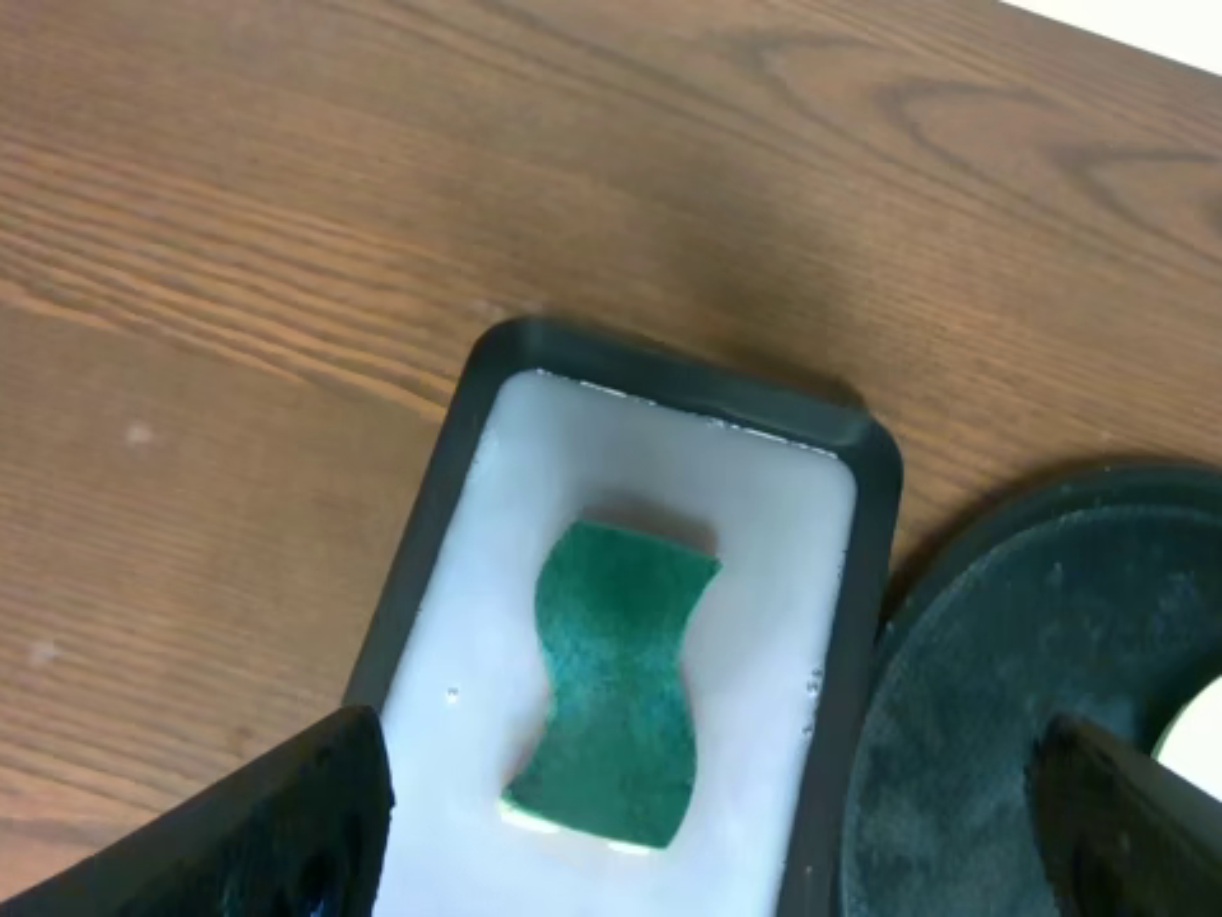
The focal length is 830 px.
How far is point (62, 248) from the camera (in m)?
0.364
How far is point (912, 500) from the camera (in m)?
0.390
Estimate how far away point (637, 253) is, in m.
0.406
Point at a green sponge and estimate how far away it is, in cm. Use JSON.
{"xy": [607, 780], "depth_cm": 30.6}
